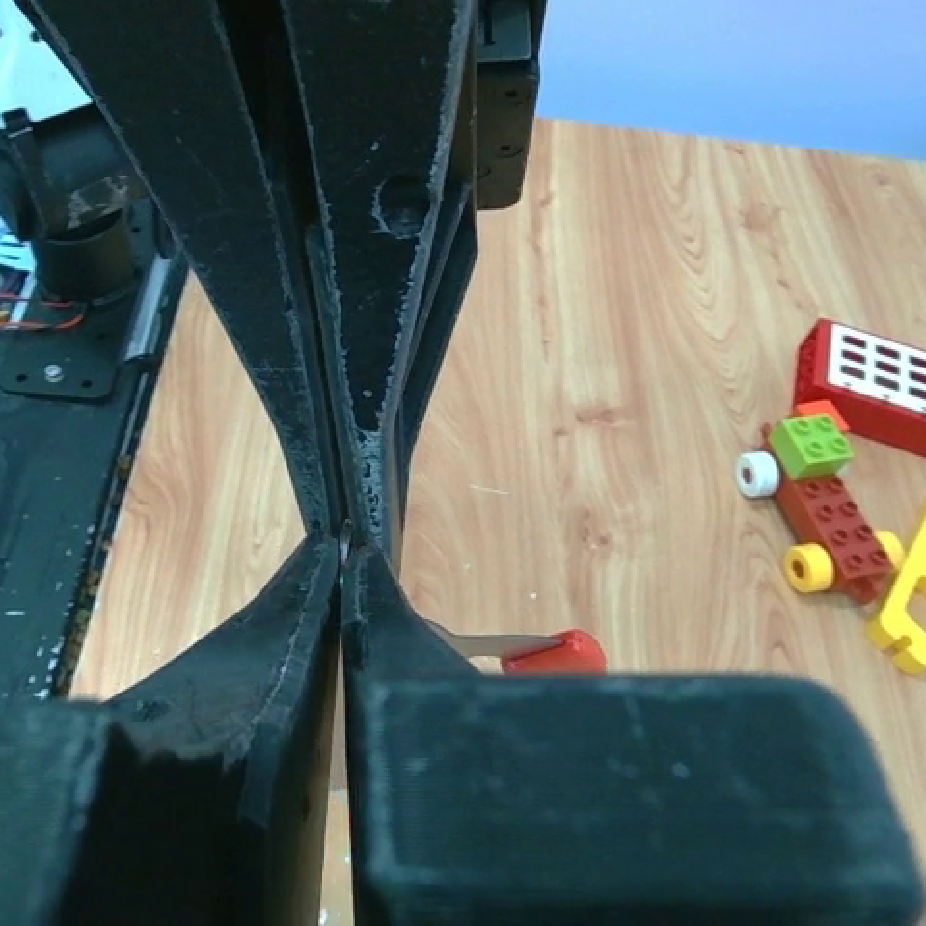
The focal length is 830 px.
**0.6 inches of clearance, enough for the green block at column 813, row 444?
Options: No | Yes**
No

